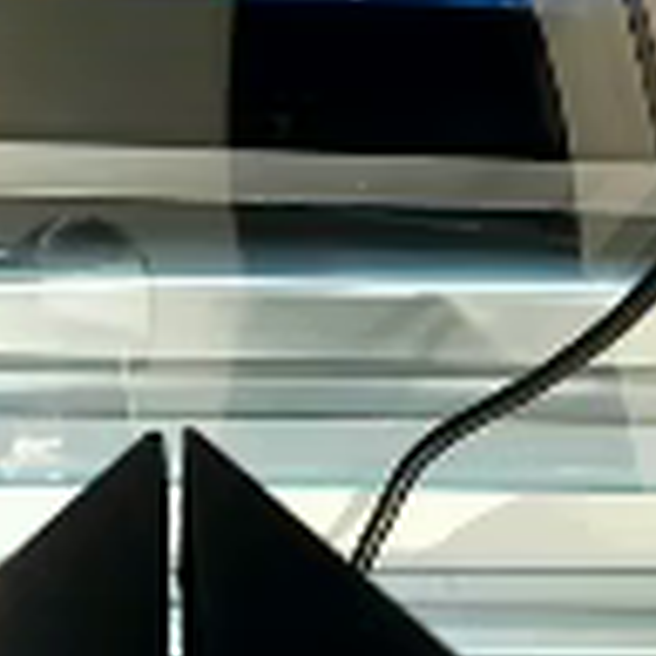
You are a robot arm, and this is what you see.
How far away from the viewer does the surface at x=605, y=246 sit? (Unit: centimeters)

43.9

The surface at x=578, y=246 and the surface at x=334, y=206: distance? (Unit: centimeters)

7.0

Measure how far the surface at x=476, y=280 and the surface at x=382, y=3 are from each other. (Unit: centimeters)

8.0

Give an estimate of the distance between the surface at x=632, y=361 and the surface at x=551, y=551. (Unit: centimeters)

7.5

